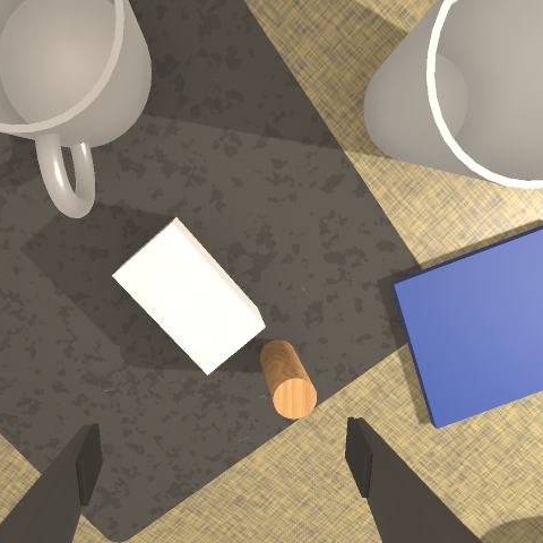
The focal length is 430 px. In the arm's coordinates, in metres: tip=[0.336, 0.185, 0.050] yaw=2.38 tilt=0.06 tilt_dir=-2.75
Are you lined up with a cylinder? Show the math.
Cylinder: pixel (287, 380)
Where the gripper would land: (215, 332)
Gap right in the image ≈ 0.038 m
Gap up in the image ≈ -0.021 m
Image right, in the arm's axes = (cos(yaw), sin(yaw)) = (cos(2.38), sin(2.38)) = (-0.724, 0.690)
Image up, in the arm's axes = (-sin(yaw), cos(yaw)) = (-0.690, -0.724)
Move = gap right × image right + gap up × image up = 0.038 × (-0.724, 0.690) + (-0.021) × (-0.690, -0.724) = (-0.013, 0.041) m
Goal = tip + move = (0.336, 0.185) + (-0.013, 0.041) = (0.323, 0.226) m
Distance to move = √((-0.013)² + 0.041²) = 0.043 m
Lined up (within 0.02 m)? 0.043 ≥ 0.02, so no
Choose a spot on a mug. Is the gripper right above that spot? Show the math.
Mug: pixel (32, 74)
Where the gripper would land: (215, 332)
Gap right in the image ≈ -0.098 m
Gap up in the image ≈ 0.142 m
Image right, in the arm's axes = (cos(yaw), sin(yaw)) = (cos(2.38), sin(2.38)) = (-0.724, 0.690)
Image up, in the arm's axes = (-sin(yaw), cos(yaw)) = (-0.690, -0.724)
Move = gap right × image right + gap up × image up = -0.098 × (-0.724, 0.690) + 0.142 × (-0.690, -0.724) = (-0.027, -0.170) m
Goal = tip + move = (0.336, 0.185) + (-0.027, -0.170) = (0.309, 0.015) m
Distance to move = √((-0.027)² + (-0.170)²) = 0.172 m
Lined up (within 0.02 m)? 0.172 ≥ 0.02, so no
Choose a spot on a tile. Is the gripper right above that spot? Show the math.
Tile: pixel (492, 325)
Where the gripper would land: (215, 332)
Gap right in the image ≈ 0.182 m
Gap up in the image ≈ -0.011 m
Image right, in the arm's axes = (cos(yaw), sin(yaw)) = (cos(2.38), sin(2.38)) = (-0.724, 0.690)
Image up, in the arm's axes = (-sin(yaw), cos(yaw)) = (-0.690, -0.724)
Move = gap right × image right + gap up × image up = 0.182 × (-0.724, 0.690) + (-0.011) × (-0.690, -0.724) = (-0.124, 0.134) m
Goal = tip + move = (0.336, 0.185) + (-0.124, 0.134) = (0.212, 0.319) m
Distance to move = √((-0.124)² + 0.134²) = 0.183 m
Lined up (within 0.02 m)? 0.183 ≥ 0.02, so no
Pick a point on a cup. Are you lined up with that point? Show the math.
Cup: pixel (490, 92)
Where the gripper would land: (215, 332)
Gap right in the image ≈ 0.154 m
Gap up in the image ≈ 0.129 m
Image right, in the arm's axes = (cos(yaw), sin(yaw)) = (cos(2.38), sin(2.38)) = (-0.724, 0.690)
Image up, in the arm's axes = (-sin(yaw), cos(yaw)) = (-0.690, -0.724)
Move = gap right × image right + gap up × image up = 0.154 × (-0.724, 0.690) + 0.129 × (-0.690, -0.724) = (-0.201, 0.013) m
Goal = tip + move = (0.336, 0.185) + (-0.201, 0.013) = (0.135, 0.198) m
Distance to move = √((-0.201)² + 0.013²) = 0.201 m
Lined up (within 0.02 m)? 0.201 ≥ 0.02, so no
